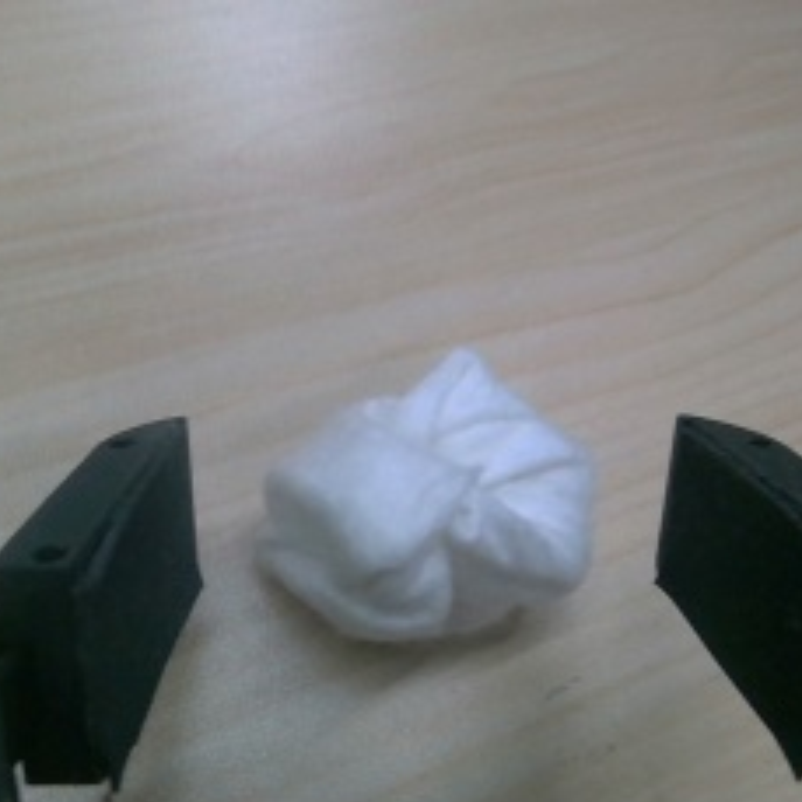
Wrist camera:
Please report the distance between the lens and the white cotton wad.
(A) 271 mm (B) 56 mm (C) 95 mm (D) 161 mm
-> (C) 95 mm
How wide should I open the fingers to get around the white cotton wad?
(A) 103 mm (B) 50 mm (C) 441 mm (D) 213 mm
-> (B) 50 mm
